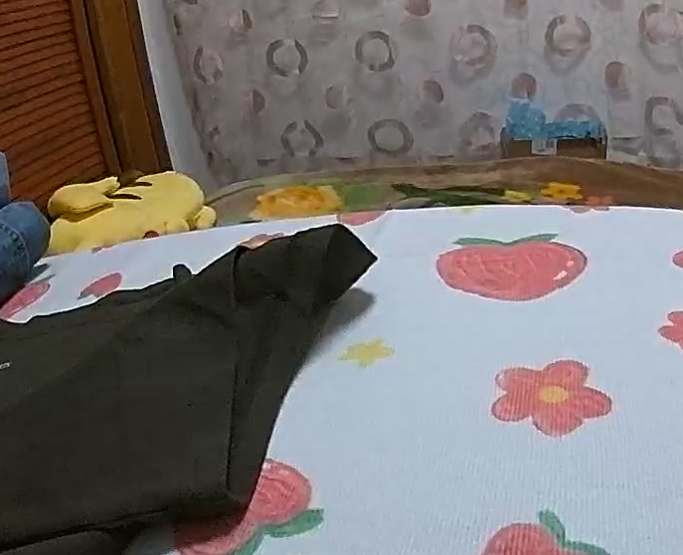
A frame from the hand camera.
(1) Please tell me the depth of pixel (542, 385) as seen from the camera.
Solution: 24.0 cm.
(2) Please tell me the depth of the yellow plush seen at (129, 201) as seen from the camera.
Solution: 120.1 cm.
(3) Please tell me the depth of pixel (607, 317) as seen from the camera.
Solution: 27.7 cm.
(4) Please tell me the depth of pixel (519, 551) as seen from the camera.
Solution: 16.9 cm.
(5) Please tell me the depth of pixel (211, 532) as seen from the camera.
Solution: 20.1 cm.
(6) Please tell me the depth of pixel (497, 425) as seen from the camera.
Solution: 22.3 cm.
